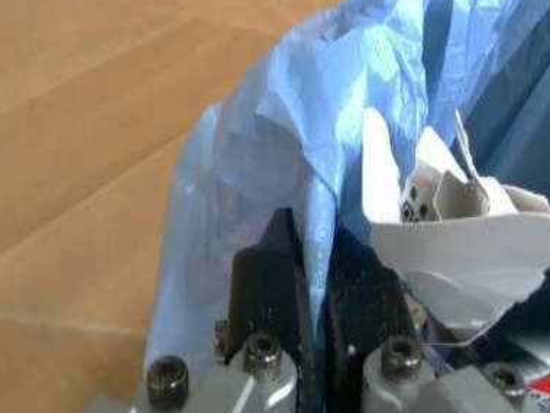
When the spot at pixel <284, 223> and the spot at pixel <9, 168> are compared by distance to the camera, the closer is the spot at pixel <284, 223>.
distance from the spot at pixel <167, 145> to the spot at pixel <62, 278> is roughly 177mm
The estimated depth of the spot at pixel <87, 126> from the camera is 566mm.
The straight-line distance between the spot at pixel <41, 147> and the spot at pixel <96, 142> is 61mm.
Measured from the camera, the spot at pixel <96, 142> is 557mm away.
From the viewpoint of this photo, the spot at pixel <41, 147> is 537mm away.
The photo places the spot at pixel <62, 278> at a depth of 468mm.
